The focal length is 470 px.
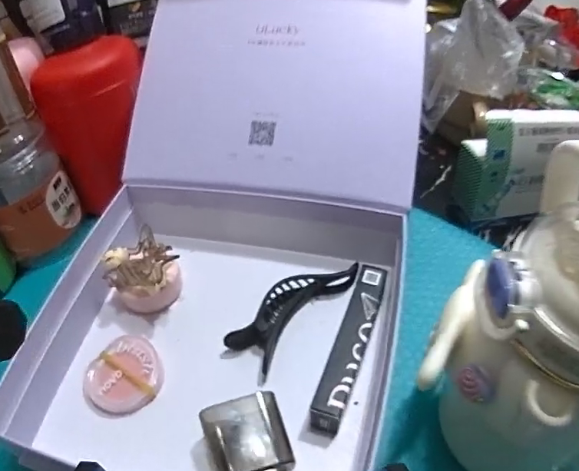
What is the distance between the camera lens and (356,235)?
350mm

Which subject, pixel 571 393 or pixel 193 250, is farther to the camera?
pixel 193 250

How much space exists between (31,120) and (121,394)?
239 mm

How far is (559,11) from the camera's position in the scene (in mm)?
633

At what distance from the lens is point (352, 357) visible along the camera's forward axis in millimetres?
278

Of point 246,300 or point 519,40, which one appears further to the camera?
point 519,40

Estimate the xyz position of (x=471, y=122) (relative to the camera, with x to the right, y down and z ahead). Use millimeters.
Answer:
(188, -124, 458)

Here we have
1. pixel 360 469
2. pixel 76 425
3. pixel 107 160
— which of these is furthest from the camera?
pixel 107 160

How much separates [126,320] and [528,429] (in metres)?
0.281

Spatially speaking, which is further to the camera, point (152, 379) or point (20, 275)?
point (20, 275)

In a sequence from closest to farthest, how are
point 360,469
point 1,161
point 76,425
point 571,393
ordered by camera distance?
point 571,393, point 360,469, point 76,425, point 1,161

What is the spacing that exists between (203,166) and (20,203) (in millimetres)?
156

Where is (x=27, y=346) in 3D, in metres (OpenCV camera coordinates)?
(-0.168, 0.065, 0.263)

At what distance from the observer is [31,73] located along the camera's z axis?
35.9cm

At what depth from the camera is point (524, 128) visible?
1.133 ft

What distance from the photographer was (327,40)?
34.5 centimetres

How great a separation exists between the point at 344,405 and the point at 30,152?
0.998ft

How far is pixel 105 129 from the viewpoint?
370 millimetres

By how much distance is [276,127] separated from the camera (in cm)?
34.6

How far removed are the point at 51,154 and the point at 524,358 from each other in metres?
0.373

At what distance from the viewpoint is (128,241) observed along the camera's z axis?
15.00 inches

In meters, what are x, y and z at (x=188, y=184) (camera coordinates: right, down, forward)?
(-0.076, -0.041, 0.358)

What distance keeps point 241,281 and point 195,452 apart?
138mm
